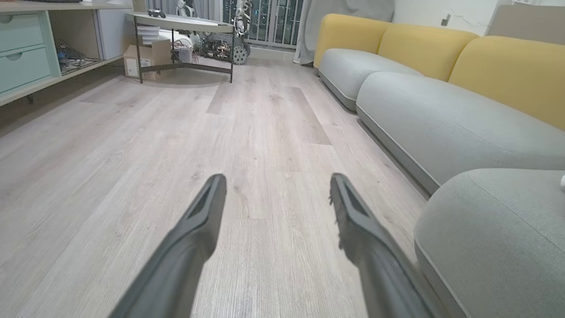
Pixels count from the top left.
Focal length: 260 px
Operator: Along the viewing direction, how far away is the yellow-backed sofa at (452, 55)?
A: 317 in
B: 115 in
C: 191 in
D: 69 in
Robot: D
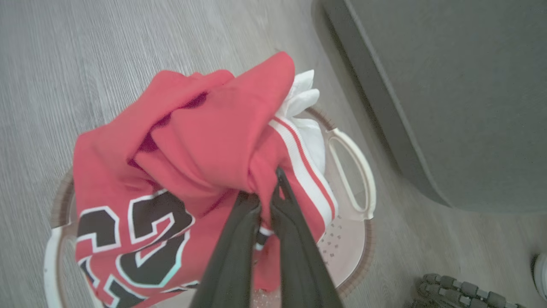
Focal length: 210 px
Operator: Along the viewing direction, how far away is the basket at (354, 180)?
A: 17 in
B: 7 in
C: 11 in
Robot: A
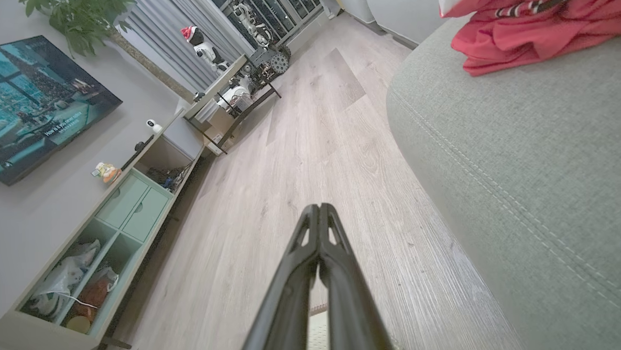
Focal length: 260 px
Operator: Along the viewing direction, how far away is the wall screen at (29, 102)?
A: 67 in
B: 31 in
Robot: A
